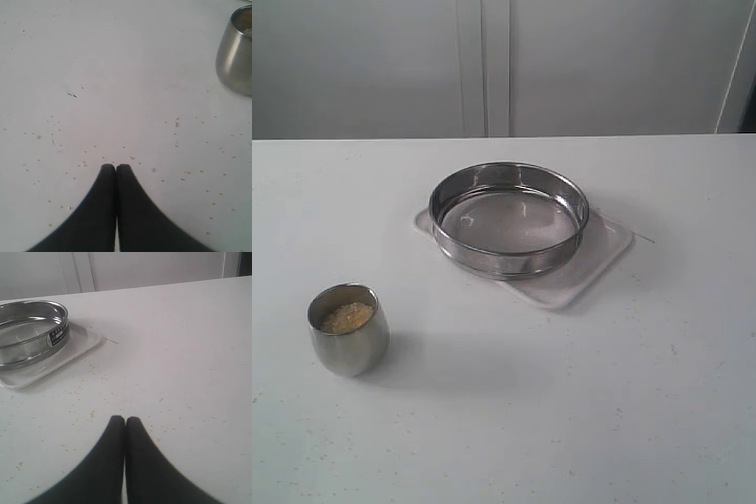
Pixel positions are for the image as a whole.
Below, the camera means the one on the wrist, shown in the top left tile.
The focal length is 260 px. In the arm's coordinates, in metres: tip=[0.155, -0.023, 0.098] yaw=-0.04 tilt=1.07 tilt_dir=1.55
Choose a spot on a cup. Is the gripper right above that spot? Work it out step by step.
Cup: pixel (249, 52)
Where the gripper would land: (120, 248)
Gap right in the picture ≈ 0.126 m
Gap up in the picture ≈ 0.149 m
Picture right, in the arm's axes = (cos(yaw), sin(yaw)) = (cos(-0.04), sin(-0.04)) = (0.999, -0.040)
Picture up, in the arm's axes = (-sin(yaw), cos(yaw)) = (0.040, 0.999)
Move = gap right × picture right + gap up × picture up = 0.126 × (0.999, -0.040) + 0.149 × (0.040, 0.999) = (0.132, 0.144) m
Goal = tip + move = (0.155, -0.023) + (0.132, 0.144) = (0.287, 0.121) m
Distance to move = √(0.132² + 0.144²) = 0.195 m
Lined up (within 0.02 m)? 0.195 ≥ 0.02, so no
